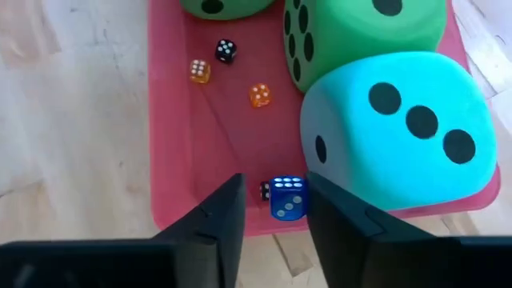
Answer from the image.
Once the picture is rotated 180 degrees, which would have the smaller top-origin y pixel value, the small blue die at pixel (289,186) or the teal die at pixel (397,130)?
the small blue die
Looking from the camera, should the label 'the teal die at pixel (397,130) is on the right of the small black die at pixel (226,46)' be rejected?
no
Reading the scene right to left like a line of text, which comes first, the teal die at pixel (397,130) or the small black die at pixel (226,46)?
the teal die
If this picture were projected onto a translucent screen, which side would the green die at pixel (340,31) be on for someone watching from behind it: left or right?
left
If a slot were just wide enough for the teal die at pixel (397,130) to pass through, could the small black die at pixel (226,46) pass through it too?
yes
